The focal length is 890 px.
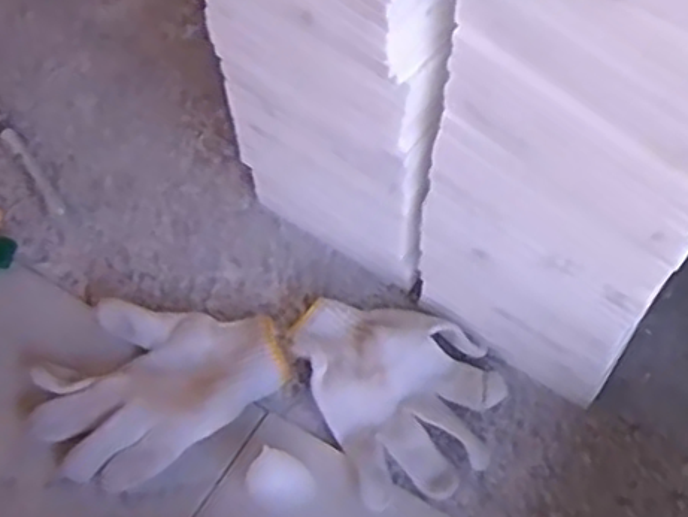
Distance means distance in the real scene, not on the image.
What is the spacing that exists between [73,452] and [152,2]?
444 mm

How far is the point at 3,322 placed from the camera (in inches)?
27.62

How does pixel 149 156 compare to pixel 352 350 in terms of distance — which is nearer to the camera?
pixel 352 350

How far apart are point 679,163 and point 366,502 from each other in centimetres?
32.8

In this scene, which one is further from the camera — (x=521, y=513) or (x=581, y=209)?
(x=521, y=513)

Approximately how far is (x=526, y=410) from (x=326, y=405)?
0.149 metres

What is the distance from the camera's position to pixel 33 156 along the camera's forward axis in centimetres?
78.5

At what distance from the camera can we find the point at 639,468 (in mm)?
633

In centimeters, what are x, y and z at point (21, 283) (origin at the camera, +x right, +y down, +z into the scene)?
(-25.4, 2.0, 72.2)

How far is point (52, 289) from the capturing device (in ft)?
2.356

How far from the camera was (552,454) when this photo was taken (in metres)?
0.637

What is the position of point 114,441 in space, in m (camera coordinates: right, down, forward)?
(-0.159, 0.128, 0.628)

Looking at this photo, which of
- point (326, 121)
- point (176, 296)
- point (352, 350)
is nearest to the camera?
point (326, 121)

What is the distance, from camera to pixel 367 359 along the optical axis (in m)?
0.640

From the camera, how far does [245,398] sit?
640 mm

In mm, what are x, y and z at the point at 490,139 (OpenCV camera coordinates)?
(79, -64, 477)

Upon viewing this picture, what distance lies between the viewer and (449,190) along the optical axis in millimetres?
552

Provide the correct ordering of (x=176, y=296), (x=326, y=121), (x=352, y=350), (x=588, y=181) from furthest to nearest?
(x=176, y=296) > (x=352, y=350) > (x=326, y=121) > (x=588, y=181)

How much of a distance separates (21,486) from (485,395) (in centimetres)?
33.2

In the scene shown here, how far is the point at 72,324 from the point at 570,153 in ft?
1.400

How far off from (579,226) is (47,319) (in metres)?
0.426

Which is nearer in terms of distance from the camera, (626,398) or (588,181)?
(588,181)

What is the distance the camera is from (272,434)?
25.52 inches
